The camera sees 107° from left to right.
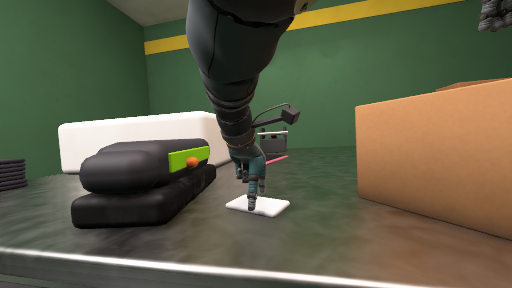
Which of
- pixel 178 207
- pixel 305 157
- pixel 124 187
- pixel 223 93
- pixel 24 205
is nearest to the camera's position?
pixel 223 93

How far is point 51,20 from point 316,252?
299.5cm

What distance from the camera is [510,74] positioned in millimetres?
2129

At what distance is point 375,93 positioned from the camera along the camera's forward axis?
2.42 meters

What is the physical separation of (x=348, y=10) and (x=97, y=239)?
124.25 inches

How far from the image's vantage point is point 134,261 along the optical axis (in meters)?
0.27

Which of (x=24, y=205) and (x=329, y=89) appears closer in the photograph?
(x=24, y=205)

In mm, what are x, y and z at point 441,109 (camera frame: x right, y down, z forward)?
(304, -57, 312)

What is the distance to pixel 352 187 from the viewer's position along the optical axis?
1.795 feet

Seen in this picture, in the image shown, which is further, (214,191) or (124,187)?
(214,191)

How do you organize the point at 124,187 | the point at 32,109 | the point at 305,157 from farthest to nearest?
the point at 32,109 > the point at 305,157 > the point at 124,187

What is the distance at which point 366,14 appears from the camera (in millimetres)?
2380

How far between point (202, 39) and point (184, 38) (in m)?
3.36

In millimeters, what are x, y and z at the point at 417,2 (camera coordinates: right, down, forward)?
(1923, -1685, 2263)

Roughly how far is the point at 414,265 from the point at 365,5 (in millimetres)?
3091

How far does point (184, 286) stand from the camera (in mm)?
246

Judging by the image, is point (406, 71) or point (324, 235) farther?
point (406, 71)

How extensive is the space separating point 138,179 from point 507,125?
565 mm

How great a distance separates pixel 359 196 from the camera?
1.492 ft

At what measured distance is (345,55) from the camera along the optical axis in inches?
97.11

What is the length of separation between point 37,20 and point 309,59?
2.88 m

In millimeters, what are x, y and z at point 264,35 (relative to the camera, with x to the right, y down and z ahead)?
(5, -61, 107)

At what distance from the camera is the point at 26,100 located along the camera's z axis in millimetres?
1681
